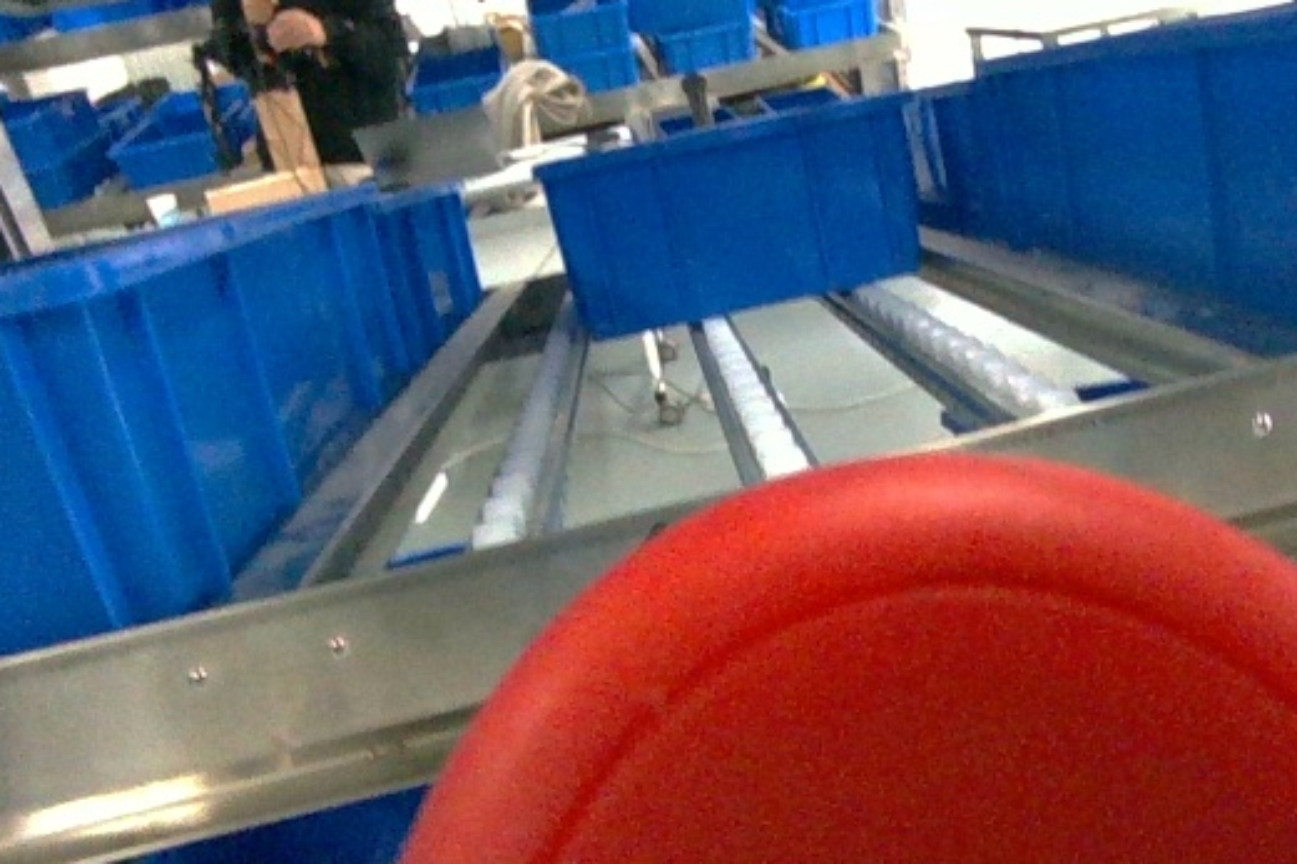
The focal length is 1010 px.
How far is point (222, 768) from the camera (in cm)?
42.2
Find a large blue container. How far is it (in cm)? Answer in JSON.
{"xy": [765, 210], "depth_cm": 91.7}
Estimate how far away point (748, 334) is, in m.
0.97
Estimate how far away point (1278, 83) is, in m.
0.51
